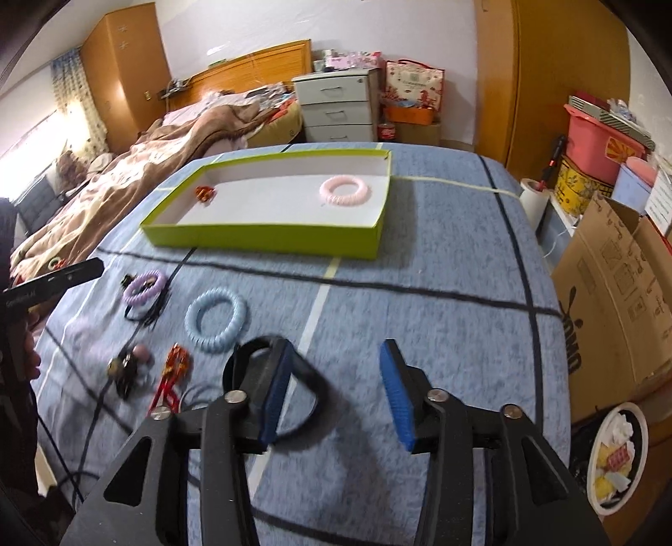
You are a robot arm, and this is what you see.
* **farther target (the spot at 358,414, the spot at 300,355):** The spot at 300,355
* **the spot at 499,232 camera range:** 20 cm
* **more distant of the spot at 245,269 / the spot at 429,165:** The spot at 429,165
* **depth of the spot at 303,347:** 16 cm
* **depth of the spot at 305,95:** 108 cm
